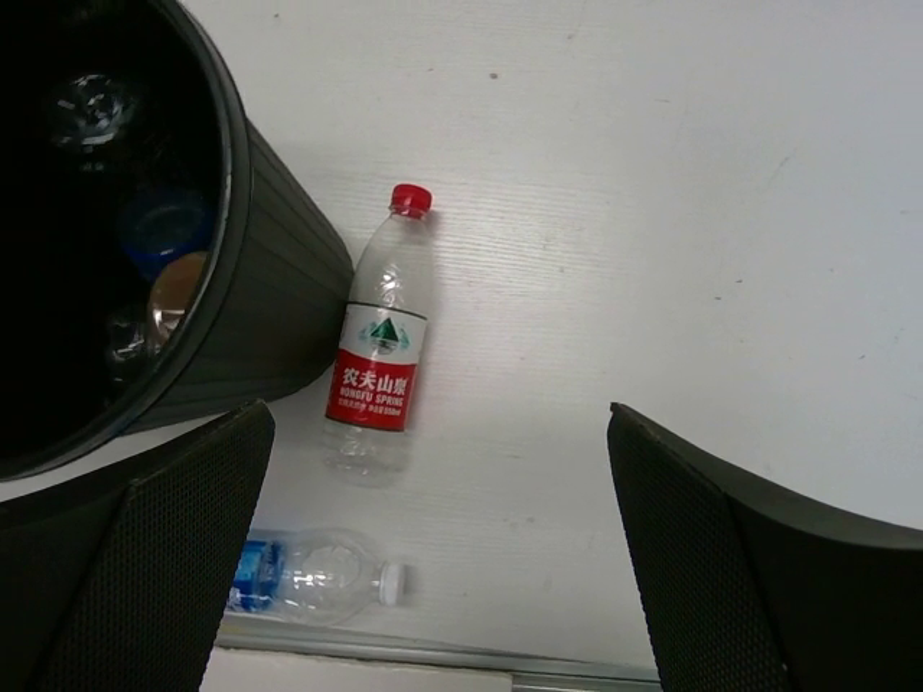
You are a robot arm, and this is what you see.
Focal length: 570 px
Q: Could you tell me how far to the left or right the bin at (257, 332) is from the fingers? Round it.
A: Left: 10 centimetres
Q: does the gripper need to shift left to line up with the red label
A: Yep
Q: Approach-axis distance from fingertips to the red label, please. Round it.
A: About 16 centimetres
